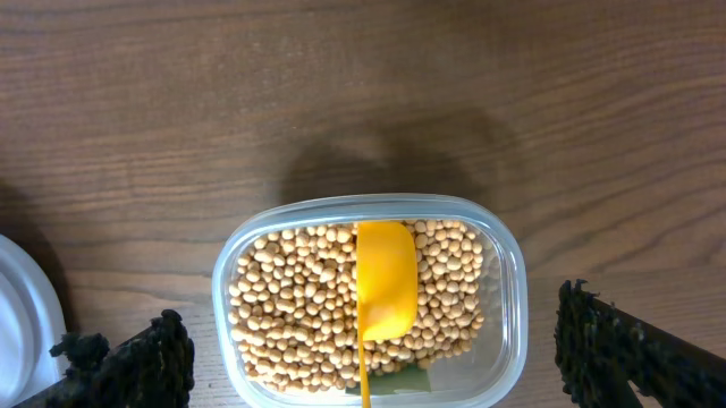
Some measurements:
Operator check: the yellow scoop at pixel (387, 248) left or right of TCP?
Right
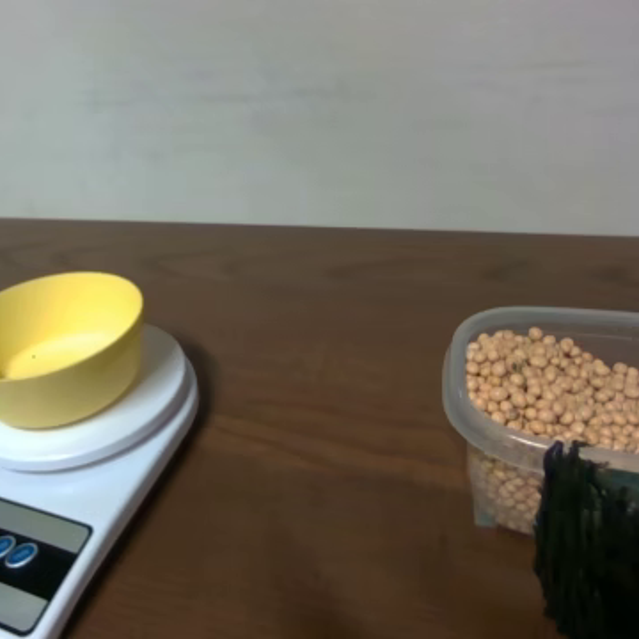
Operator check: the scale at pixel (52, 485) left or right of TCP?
Left
